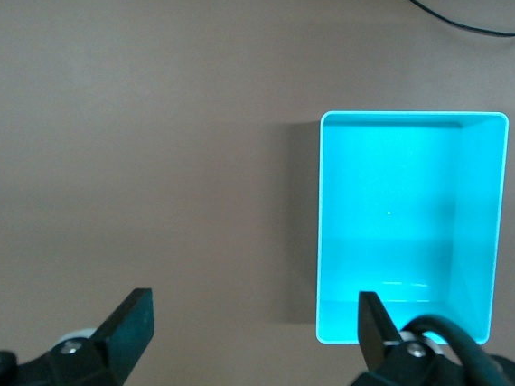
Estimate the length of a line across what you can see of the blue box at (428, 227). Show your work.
True size ~ 25.2 cm
Opposite edges: (319, 226), (498, 229)
Size in pixels = sqrt((498 - 319)**2 + (229 - 226)**2) = 179 px
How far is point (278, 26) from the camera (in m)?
0.528
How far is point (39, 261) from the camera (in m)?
0.579
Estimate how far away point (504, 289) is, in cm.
57.6
